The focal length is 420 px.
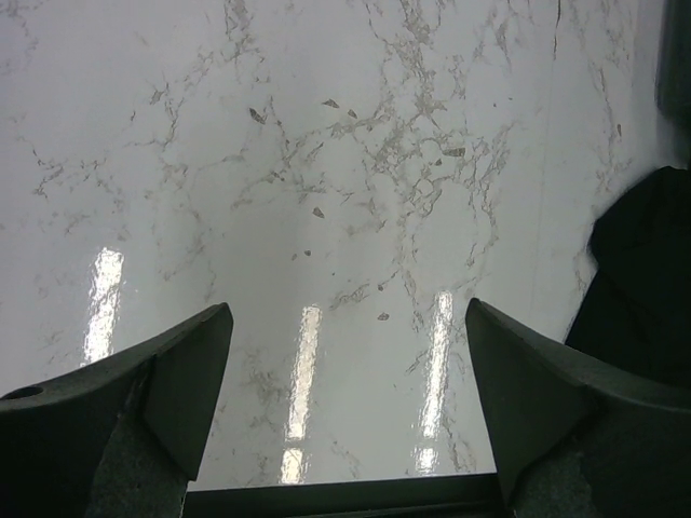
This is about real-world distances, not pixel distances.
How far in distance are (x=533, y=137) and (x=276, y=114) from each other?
26.8cm

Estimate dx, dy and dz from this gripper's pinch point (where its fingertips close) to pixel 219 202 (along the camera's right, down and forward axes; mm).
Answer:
(-96, -62, 163)

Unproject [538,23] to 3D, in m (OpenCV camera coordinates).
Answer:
(0.197, -0.251, 0.440)

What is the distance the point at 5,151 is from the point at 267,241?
174 mm

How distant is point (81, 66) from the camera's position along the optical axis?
27.9 cm

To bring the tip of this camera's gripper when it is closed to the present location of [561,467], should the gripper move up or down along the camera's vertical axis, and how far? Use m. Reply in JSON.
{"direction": "down", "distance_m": 0.022}

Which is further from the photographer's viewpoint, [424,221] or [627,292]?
[627,292]

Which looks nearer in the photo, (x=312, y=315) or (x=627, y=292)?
(x=312, y=315)

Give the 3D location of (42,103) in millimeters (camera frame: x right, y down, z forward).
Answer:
(-200, -102, 271)

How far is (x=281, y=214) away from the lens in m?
0.330

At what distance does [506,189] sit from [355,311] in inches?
7.87

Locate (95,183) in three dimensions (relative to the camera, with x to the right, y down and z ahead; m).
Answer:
(-0.172, -0.052, 0.282)

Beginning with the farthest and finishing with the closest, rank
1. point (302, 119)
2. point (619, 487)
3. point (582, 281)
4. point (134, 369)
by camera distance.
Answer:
point (582, 281)
point (302, 119)
point (134, 369)
point (619, 487)

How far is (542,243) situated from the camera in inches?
17.17

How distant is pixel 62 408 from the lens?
0.064m

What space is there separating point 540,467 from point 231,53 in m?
0.331

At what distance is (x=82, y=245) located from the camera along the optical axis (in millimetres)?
278

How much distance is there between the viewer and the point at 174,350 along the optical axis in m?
0.102

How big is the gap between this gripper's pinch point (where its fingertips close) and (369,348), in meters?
0.217

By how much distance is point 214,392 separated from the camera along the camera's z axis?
13.2 cm

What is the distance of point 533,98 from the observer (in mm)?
436

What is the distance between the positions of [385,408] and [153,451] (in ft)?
0.965

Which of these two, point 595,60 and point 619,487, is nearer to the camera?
point 619,487

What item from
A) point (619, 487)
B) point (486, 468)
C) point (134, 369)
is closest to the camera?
point (619, 487)

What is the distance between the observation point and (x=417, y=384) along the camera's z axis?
37.6cm

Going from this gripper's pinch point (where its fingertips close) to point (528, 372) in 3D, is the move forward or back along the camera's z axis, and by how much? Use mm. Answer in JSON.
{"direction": "back", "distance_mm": 52}

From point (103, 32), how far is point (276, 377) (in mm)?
273
